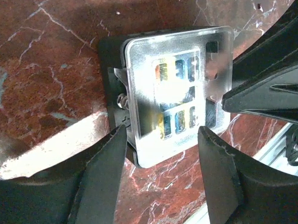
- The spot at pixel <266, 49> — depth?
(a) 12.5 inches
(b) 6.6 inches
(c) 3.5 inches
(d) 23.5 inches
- b
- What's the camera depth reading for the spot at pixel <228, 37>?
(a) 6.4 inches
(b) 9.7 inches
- a
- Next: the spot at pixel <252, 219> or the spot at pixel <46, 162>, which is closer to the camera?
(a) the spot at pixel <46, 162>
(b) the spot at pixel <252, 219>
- b
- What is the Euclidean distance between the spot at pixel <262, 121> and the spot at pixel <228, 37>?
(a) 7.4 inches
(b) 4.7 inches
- a
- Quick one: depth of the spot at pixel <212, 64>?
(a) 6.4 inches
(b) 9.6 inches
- a
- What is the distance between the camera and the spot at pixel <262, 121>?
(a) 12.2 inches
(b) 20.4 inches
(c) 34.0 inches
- a
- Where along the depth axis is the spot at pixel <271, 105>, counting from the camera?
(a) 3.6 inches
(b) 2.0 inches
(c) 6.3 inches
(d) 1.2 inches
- c
